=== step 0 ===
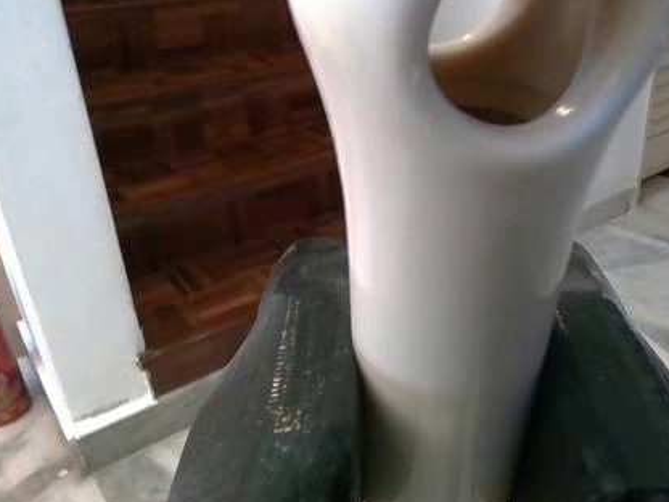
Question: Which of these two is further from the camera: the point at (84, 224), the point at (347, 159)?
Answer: The point at (84, 224)

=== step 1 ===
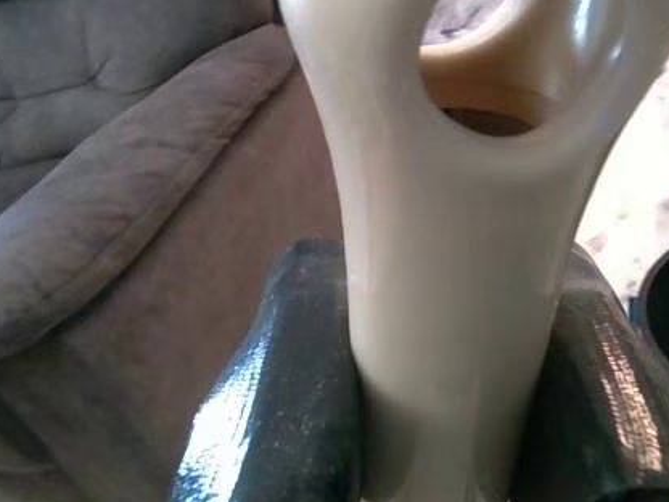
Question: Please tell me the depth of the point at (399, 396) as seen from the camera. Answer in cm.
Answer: About 6.6 cm

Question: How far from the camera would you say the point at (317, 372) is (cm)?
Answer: About 6.4 cm

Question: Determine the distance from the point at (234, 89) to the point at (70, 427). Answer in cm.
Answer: About 51.1 cm

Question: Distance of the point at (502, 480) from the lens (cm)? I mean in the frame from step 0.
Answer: About 7.4 cm

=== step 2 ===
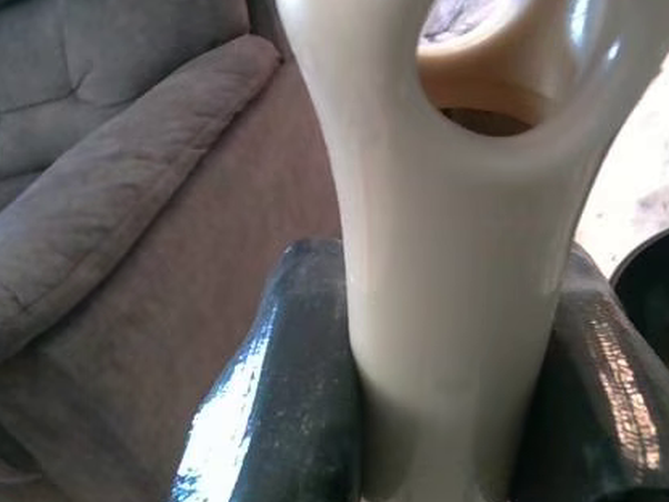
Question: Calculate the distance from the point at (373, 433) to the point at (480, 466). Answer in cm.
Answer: About 1.2 cm

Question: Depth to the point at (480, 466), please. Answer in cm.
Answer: About 7.2 cm

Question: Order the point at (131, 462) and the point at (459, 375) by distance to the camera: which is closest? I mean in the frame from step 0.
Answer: The point at (459, 375)

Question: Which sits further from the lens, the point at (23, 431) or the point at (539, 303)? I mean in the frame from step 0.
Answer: The point at (23, 431)

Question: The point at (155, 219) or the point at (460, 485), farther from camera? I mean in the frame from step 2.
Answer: The point at (155, 219)

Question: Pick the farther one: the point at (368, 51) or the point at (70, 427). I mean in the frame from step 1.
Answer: The point at (70, 427)

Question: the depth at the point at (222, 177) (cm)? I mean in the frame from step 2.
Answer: About 98.5 cm

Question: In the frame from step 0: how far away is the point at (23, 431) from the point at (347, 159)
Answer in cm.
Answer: About 145.6 cm

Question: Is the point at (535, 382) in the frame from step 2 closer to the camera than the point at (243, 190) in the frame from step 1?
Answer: Yes

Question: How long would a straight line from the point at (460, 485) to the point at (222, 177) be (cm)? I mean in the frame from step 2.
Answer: About 93.8 cm

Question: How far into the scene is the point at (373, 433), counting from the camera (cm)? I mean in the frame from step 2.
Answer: About 7.2 cm

